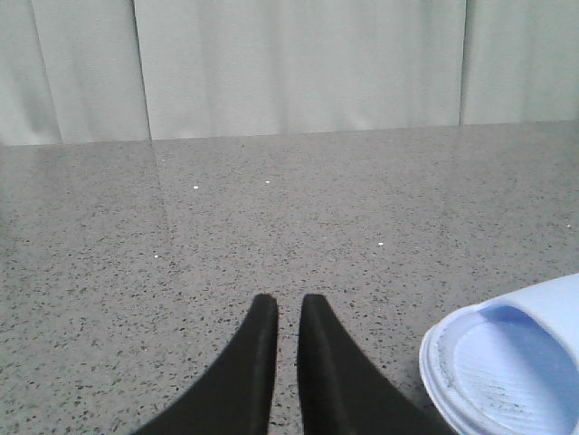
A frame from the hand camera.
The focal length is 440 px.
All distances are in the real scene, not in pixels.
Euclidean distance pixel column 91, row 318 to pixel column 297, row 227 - 163 millimetres.
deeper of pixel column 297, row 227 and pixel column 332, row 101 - Pixel column 332, row 101.
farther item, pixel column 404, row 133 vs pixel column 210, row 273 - Pixel column 404, row 133.
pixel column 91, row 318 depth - 262 millimetres.
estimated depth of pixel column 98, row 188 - 455 millimetres.
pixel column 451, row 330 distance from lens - 203 millimetres.
